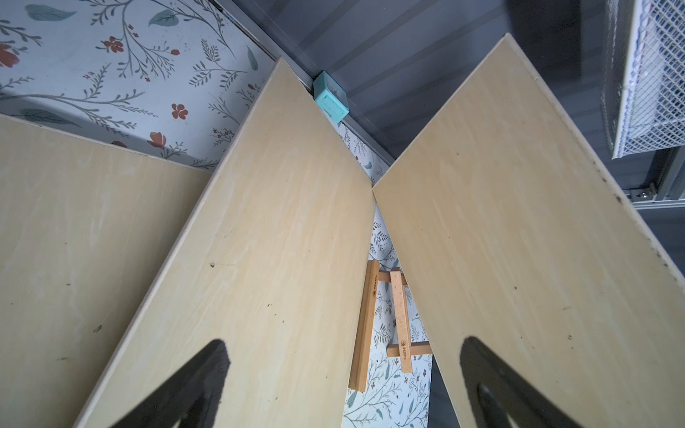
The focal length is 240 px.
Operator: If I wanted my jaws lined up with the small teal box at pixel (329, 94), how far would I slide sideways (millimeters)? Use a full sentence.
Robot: The side-to-side move that centers the gripper on the small teal box at pixel (329, 94) is 21 millimeters left.
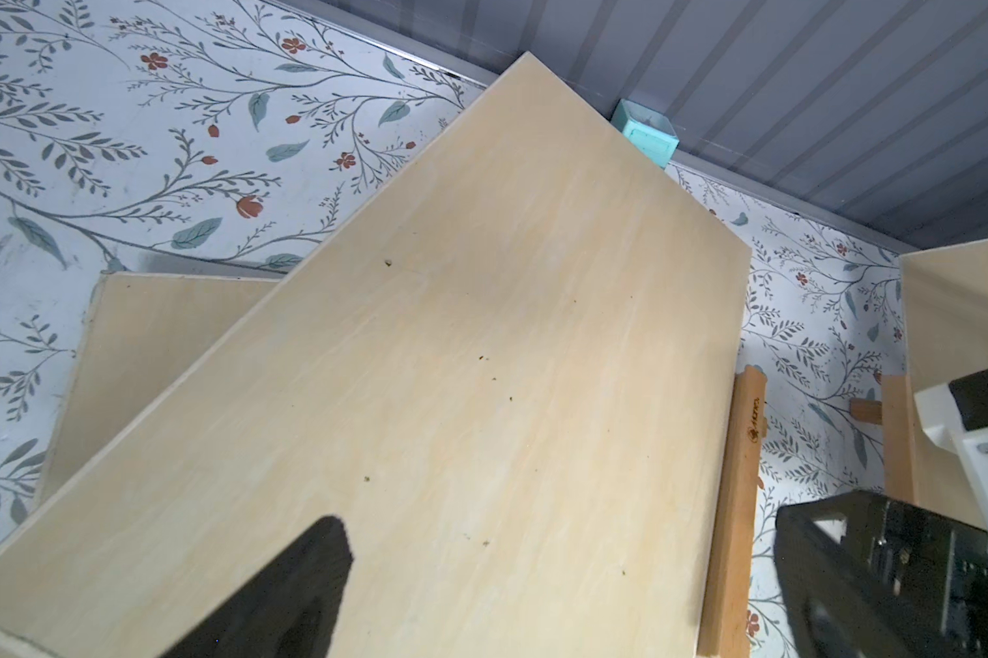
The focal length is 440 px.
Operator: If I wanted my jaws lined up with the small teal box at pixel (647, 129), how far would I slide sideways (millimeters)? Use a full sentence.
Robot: The side-to-side move that centers the gripper on the small teal box at pixel (647, 129) is 88 millimeters right.
